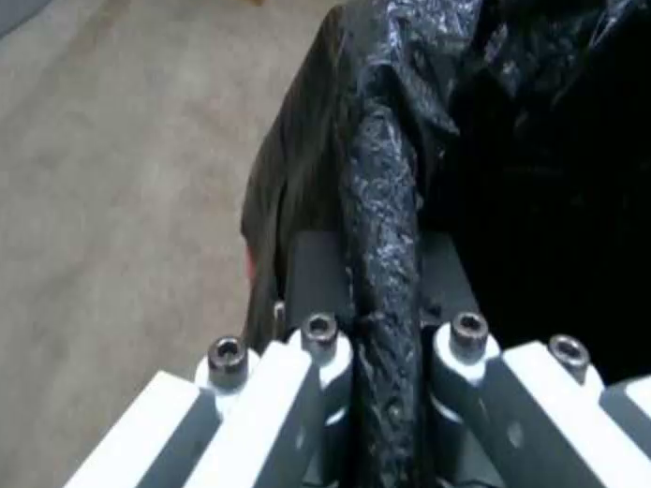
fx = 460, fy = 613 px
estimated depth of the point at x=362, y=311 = 10.3 cm
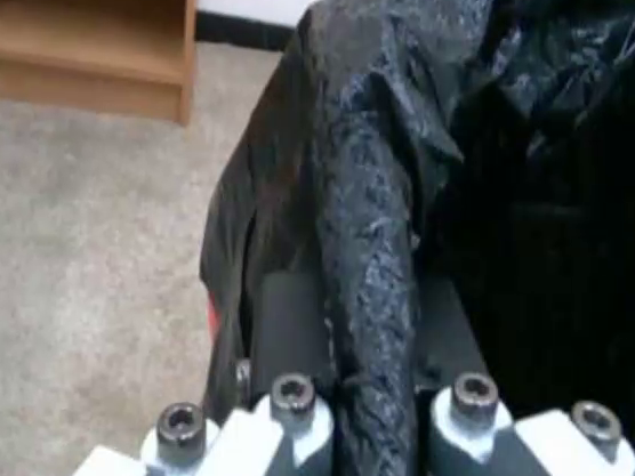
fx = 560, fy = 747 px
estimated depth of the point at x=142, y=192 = 78.0 cm
